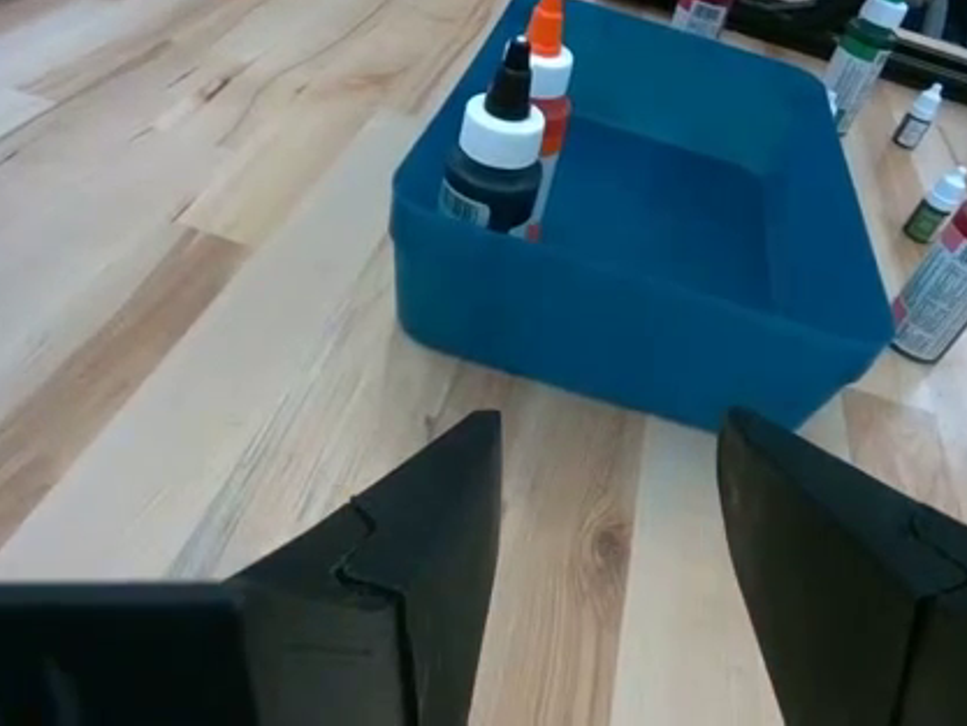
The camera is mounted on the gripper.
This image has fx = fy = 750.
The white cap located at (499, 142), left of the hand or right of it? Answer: left
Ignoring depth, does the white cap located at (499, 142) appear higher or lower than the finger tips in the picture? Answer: higher
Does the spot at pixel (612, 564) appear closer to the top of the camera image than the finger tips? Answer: no
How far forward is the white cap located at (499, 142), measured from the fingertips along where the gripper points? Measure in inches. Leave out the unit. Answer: 6.1
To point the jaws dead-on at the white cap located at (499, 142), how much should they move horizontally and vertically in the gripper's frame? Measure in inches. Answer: 1.0 to the left, 1.0 up
